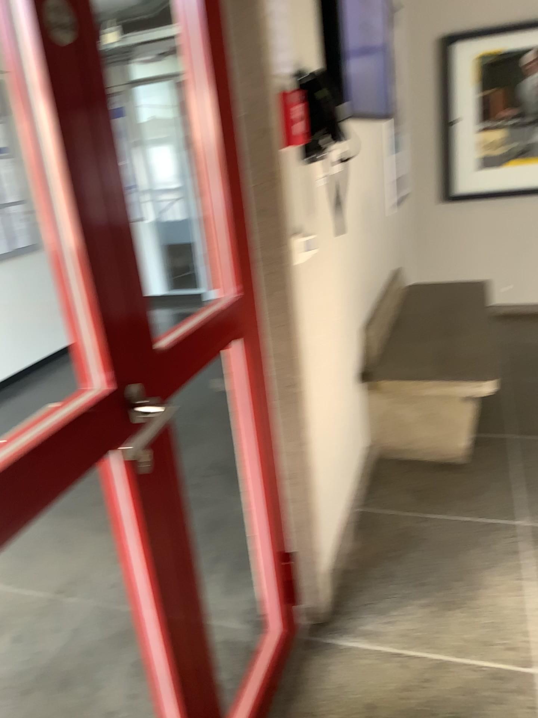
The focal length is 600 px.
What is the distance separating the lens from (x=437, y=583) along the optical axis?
6.58 ft

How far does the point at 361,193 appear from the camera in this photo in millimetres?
2855

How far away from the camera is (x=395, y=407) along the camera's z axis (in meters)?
2.68

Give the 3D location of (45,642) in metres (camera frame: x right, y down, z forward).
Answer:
(-0.73, 0.92, 1.94)

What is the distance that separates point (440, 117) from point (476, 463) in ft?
9.01

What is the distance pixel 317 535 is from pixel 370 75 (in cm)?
365

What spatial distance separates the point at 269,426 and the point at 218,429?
1676 mm

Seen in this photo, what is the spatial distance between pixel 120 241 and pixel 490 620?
63.6 inches

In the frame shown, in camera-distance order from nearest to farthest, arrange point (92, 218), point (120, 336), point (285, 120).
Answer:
1. point (92, 218)
2. point (120, 336)
3. point (285, 120)

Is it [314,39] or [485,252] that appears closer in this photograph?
[314,39]

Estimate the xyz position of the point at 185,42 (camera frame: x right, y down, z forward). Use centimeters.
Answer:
(-18, -68, 129)

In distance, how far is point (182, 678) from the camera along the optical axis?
3.76ft

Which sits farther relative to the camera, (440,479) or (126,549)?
(440,479)

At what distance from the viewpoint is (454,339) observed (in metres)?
2.90

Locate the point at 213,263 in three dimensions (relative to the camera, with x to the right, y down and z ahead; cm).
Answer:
(-13, -21, 138)

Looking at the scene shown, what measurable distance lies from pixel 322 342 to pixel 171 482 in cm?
112

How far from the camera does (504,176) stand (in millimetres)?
4344

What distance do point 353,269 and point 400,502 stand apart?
3.29ft

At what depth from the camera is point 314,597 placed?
6.22 feet

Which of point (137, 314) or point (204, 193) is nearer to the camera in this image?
point (137, 314)

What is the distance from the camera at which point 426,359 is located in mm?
2688

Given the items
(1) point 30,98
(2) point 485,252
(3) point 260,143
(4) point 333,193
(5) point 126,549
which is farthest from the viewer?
(2) point 485,252

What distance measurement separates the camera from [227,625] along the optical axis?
75.7 inches
